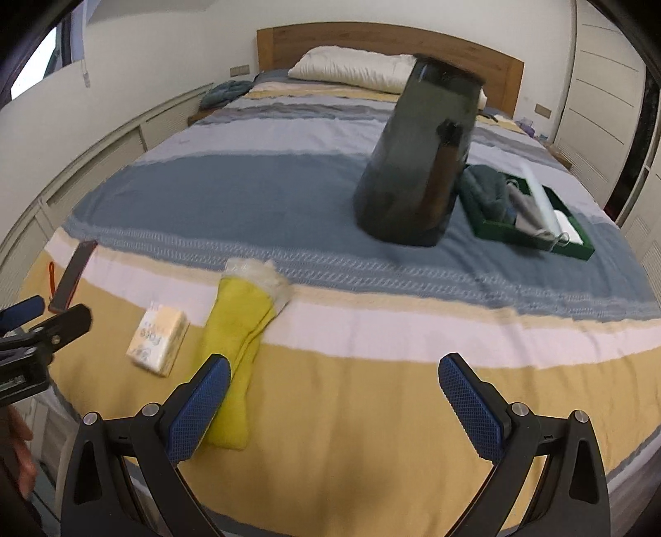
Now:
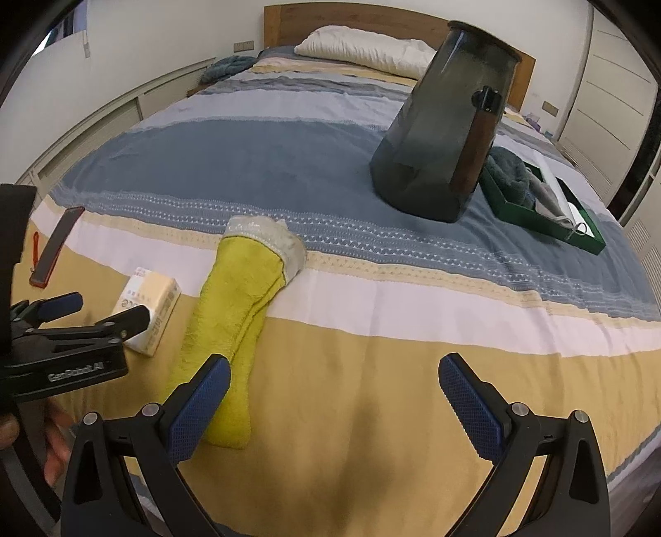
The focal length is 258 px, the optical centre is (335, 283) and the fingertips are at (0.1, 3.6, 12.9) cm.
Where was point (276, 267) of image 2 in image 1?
[266, 302]
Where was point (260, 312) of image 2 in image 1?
[254, 339]
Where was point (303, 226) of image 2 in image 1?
[291, 263]
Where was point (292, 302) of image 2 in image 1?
[281, 330]
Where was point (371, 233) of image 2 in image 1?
[351, 265]
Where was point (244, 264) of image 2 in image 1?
[239, 301]
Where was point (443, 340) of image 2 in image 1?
[412, 359]
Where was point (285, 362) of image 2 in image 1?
[276, 380]
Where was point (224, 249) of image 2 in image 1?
[223, 288]
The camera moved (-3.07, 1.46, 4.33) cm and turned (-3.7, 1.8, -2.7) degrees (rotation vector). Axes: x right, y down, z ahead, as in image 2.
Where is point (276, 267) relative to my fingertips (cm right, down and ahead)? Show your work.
Same point in image 1: (266, 302)
Lens distortion: small
Without the rotation = (266, 302) rotated by (3.7, -1.8, 2.7) degrees = (257, 282)
Disparity in x = 257 - 276 = -19 px
Pixels from centre = 257 - 335 = -78 px
Depth = (focal length · move right - pixels from centre · move ahead) / disparity = (258 · (-3.07) - (-78) · 4.33) / (-19) = (-792.06 - (-337.74)) / (-19) = -454.32 / (-19) = 23.9 cm
Right of the camera = (x - centre x) · depth / focal length = (276 - 335) · 23.9 / 258 = -5.5 cm
Down from the camera = (y - centre y) · depth / focal length = (267 - 283) · 23.9 / 258 = -1.5 cm
From the fingertips = (right, down, depth) - fingertips = (-5.5, -1.5, 23.9) - (0.1, 3.6, 12.9) = (-5.6, -5.1, 11.0) cm
Would the fingertips close on that exact spot? no
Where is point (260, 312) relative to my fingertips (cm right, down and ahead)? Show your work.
Same point in image 1: (254, 339)
Lens distortion: too large to triangulate
Estimated depth ≈ 22.1 cm
Right of the camera ≈ -6.6 cm
Down from the camera ≈ 2.6 cm
From the fingertips = (right, down, depth) - fingertips = (-6.6, 2.6, 22.1) - (0.1, 3.6, 12.9) = (-6.7, -1.0, 9.2) cm
Would the fingertips close on that exact spot? no
